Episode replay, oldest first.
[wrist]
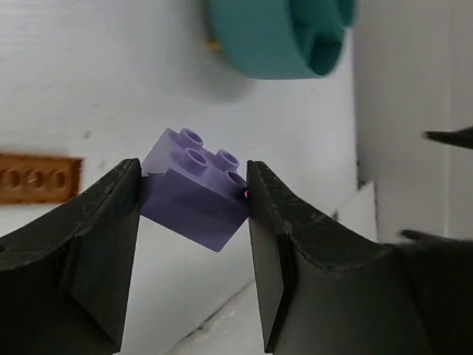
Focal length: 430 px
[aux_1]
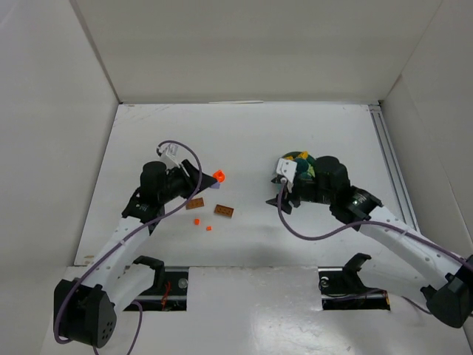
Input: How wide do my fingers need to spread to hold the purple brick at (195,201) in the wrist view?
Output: Just about 41 mm.
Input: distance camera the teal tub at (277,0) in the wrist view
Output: That's 350 mm.
